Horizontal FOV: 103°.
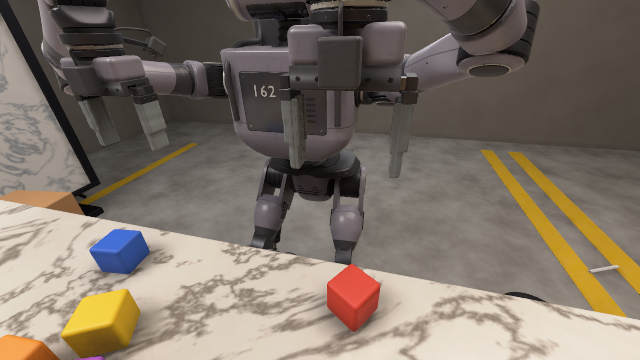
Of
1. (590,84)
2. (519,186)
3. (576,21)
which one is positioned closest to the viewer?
(519,186)

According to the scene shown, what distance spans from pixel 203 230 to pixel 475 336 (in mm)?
1684

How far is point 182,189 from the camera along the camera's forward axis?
2.187m

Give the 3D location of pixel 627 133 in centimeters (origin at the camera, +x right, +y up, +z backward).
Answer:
(316.4, 47.8, -263.3)

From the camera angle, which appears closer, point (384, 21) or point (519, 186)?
point (384, 21)

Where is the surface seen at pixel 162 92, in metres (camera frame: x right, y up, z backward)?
(-0.399, 0.222, -0.648)

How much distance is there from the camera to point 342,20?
18.5 cm

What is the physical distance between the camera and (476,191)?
2.066 metres

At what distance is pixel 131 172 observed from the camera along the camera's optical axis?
2.487 metres

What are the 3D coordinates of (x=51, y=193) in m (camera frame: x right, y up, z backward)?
(-1.343, -0.068, -1.280)

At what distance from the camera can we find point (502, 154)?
267.8 cm

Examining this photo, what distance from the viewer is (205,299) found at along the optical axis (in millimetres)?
428

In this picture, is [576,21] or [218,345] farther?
[576,21]

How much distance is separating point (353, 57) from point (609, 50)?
3614 millimetres

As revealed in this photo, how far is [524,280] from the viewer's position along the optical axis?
1.319 metres

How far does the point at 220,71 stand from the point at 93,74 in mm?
412

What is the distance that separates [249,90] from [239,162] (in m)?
2.097

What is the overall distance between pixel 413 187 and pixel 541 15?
80.69 inches

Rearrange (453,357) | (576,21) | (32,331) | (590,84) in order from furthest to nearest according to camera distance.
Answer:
(590,84)
(576,21)
(32,331)
(453,357)

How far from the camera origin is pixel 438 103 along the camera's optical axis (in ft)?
9.682

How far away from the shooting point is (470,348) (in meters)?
0.353

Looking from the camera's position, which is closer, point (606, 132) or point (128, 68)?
point (128, 68)

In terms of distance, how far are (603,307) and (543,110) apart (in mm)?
2302
